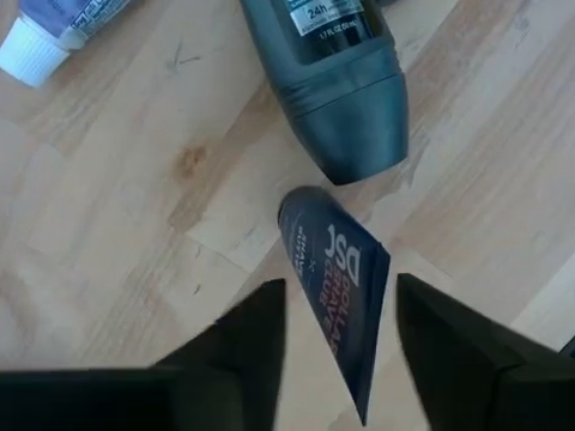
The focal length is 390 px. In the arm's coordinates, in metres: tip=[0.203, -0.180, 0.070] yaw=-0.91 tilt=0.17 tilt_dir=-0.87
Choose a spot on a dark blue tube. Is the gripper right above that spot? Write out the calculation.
Dark blue tube: at (328, 269)
Where the gripper would land: (338, 287)
Gap right in the image ≈ -0.001 m
Gap up in the image ≈ 0.003 m
Image right, in the arm's axes = (cos(yaw), sin(yaw)) = (cos(-0.91), sin(-0.91)) = (0.614, -0.790)
Image up, in the arm's axes = (-sin(yaw), cos(yaw)) = (0.790, 0.614)
Move = gap right × image right + gap up × image up = -0.001 × (0.614, -0.790) + 0.003 × (0.790, 0.614) = (0.002, 0.003) m
Goal = tip + move = (0.203, -0.180) + (0.002, 0.003) = (0.205, -0.177) m
Length of the move = √(0.002² + 0.003²) = 0.004 m
Lined up (within 0.02 m)? 0.004 < 0.02, so yes
